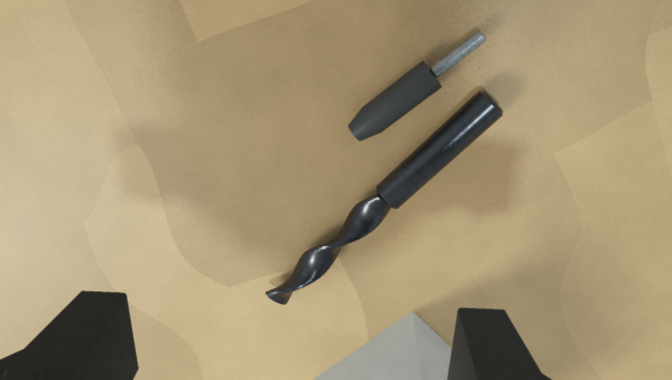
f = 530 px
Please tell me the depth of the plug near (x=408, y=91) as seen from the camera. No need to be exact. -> about 158 mm
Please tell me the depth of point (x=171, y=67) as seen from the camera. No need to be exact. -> about 167 mm
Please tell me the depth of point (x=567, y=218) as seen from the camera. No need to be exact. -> about 184 mm
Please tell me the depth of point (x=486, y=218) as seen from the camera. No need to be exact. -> about 186 mm
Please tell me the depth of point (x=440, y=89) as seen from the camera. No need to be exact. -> about 167 mm
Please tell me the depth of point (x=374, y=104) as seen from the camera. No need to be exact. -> about 162 mm
